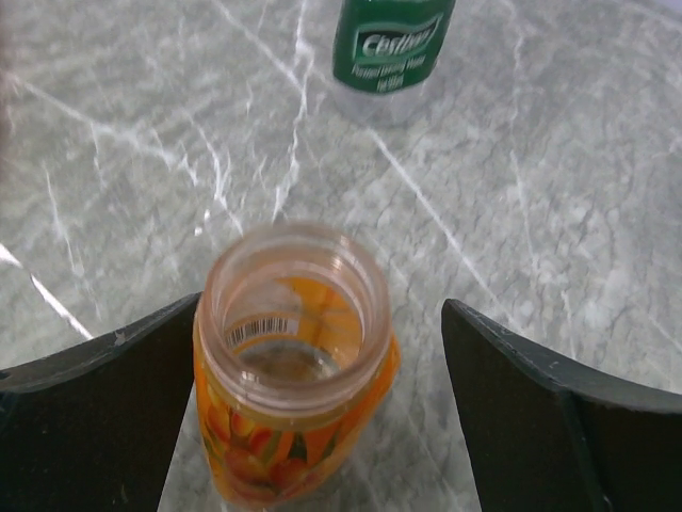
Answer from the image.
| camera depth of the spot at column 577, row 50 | 36.6 cm. |
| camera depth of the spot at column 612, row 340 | 21.6 cm. |
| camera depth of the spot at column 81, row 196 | 21.5 cm. |
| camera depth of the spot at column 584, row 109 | 32.0 cm. |
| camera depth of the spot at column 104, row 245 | 20.2 cm. |
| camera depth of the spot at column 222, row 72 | 28.1 cm. |
